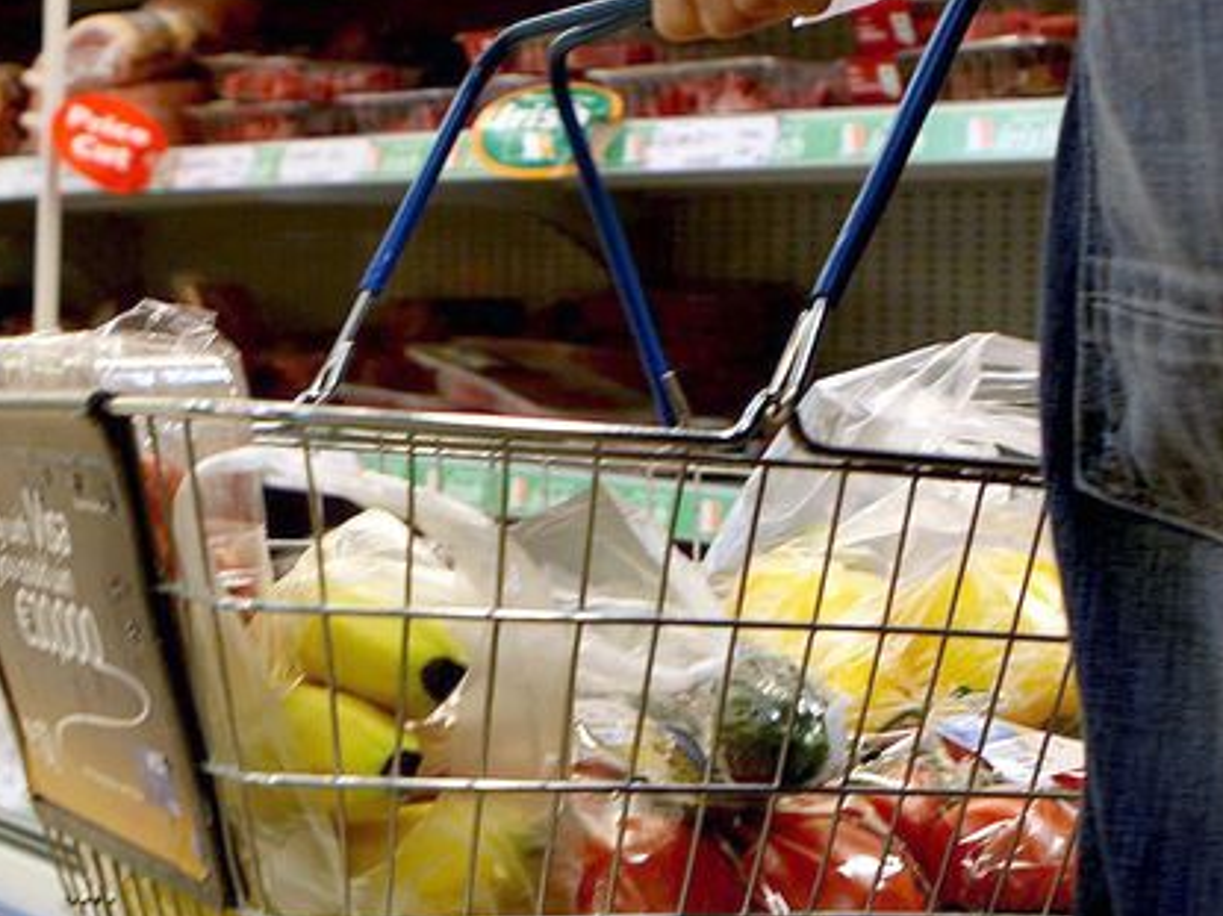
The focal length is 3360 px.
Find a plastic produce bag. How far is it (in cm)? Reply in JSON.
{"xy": [909, 543], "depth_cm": 125.5}
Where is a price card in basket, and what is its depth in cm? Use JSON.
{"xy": [83, 622], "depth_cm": 107.6}
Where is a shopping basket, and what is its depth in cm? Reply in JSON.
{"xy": [543, 705], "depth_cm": 106.9}
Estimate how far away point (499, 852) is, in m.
1.07
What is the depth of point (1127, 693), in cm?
88.6
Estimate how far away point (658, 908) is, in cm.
108.1
